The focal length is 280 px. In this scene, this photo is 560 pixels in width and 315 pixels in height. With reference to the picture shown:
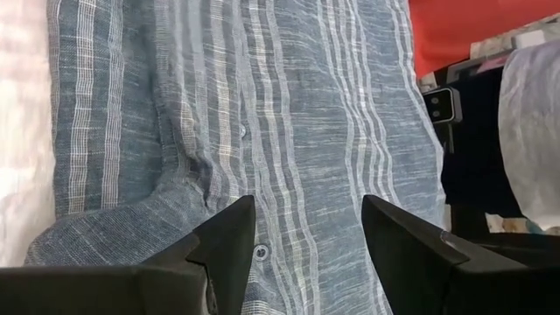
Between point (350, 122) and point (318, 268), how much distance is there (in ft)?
0.524

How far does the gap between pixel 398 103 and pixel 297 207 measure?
215 millimetres

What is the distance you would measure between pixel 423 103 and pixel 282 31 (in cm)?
22.9

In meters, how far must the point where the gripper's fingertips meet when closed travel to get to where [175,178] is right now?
0.109

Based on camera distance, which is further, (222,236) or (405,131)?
(405,131)

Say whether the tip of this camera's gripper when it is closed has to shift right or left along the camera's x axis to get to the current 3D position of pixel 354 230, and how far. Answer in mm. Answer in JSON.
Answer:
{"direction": "right", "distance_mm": 67}

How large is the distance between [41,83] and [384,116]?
0.331m

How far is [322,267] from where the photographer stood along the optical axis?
0.865 ft

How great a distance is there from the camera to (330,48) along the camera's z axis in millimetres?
315

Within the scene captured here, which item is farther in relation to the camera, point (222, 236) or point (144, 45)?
point (144, 45)

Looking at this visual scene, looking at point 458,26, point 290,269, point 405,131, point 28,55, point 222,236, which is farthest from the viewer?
point 458,26

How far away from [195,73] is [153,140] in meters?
0.057

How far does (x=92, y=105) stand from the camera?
0.167m

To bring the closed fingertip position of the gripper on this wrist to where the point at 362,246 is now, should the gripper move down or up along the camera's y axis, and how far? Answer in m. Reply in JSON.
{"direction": "down", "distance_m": 0.073}

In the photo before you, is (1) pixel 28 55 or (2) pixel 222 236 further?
(1) pixel 28 55

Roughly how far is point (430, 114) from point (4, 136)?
425 mm

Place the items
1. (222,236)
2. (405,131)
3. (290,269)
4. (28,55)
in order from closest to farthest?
(222,236) → (28,55) → (290,269) → (405,131)

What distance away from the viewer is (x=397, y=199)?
0.341 meters

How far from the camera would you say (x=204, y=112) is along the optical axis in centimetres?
20.4

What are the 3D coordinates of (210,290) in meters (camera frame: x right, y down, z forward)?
(-0.015, 0.028, 0.061)

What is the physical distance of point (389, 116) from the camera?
1.183 ft

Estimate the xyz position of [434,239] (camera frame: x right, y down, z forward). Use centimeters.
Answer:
(3.7, 1.9, 6.9)

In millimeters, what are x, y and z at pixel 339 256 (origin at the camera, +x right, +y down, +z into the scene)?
(56, 95, 279)

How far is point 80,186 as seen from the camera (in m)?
0.158

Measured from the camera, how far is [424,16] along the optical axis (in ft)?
6.728

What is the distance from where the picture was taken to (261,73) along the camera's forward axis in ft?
0.813

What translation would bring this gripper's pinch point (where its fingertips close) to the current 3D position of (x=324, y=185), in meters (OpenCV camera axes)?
(0.031, 0.006, 0.173)
